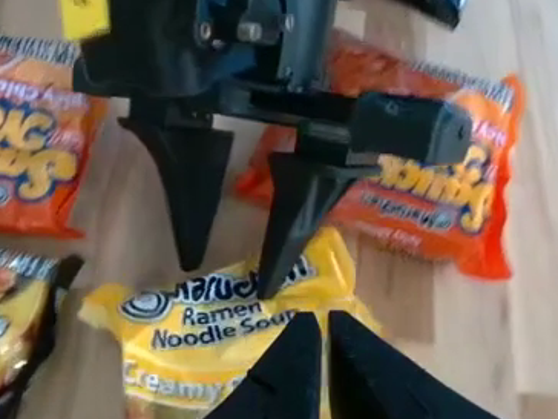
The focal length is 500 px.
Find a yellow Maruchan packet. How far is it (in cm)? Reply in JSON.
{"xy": [196, 329], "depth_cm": 22.0}
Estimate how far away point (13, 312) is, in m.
0.218
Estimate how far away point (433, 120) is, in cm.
15.7
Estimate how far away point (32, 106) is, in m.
0.254
